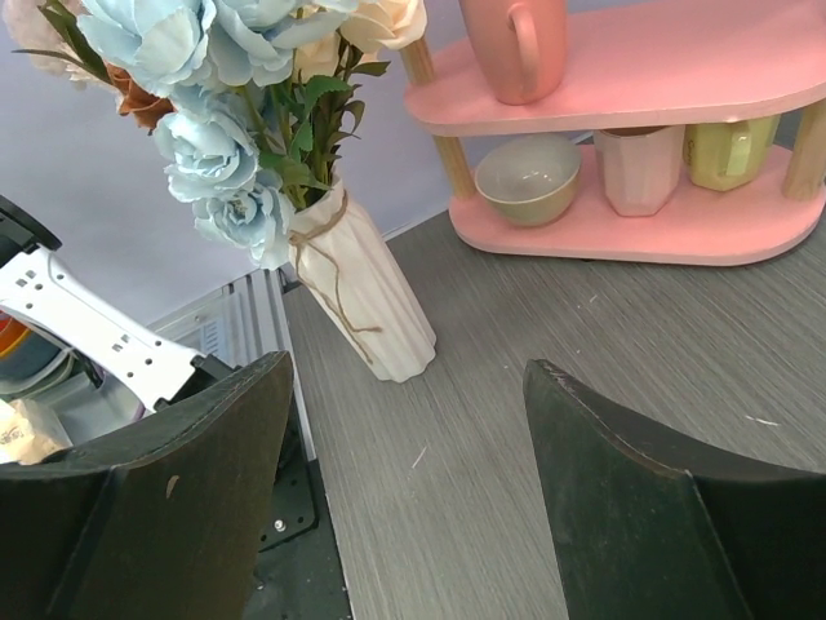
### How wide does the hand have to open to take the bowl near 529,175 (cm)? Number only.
11.5

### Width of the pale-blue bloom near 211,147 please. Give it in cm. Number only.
5.1

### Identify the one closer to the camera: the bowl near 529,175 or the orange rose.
orange rose

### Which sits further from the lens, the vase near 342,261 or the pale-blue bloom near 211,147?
vase

